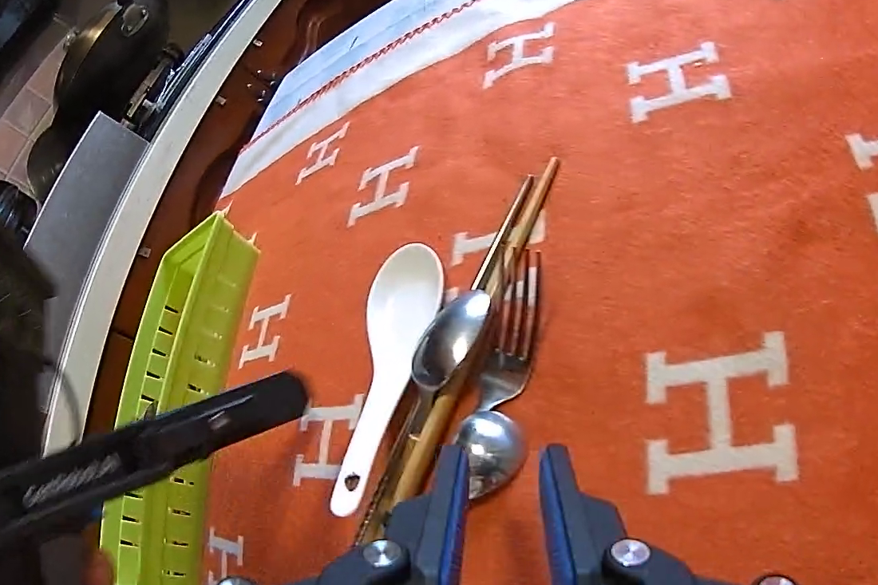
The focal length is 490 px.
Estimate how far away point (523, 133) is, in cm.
22.7
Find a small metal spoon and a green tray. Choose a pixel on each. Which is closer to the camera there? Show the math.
Small metal spoon: pixel (492, 448), depth ≈ 16.4 cm
Green tray: pixel (189, 357), depth ≈ 27.1 cm
Compare the depths: 16.4 < 27.1
Closer to the camera: small metal spoon
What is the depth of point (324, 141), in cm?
35.0
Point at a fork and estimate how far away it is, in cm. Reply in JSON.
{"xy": [513, 332], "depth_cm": 18.4}
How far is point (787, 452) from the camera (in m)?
0.120
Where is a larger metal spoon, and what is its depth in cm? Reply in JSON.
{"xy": [452, 341], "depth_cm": 18.4}
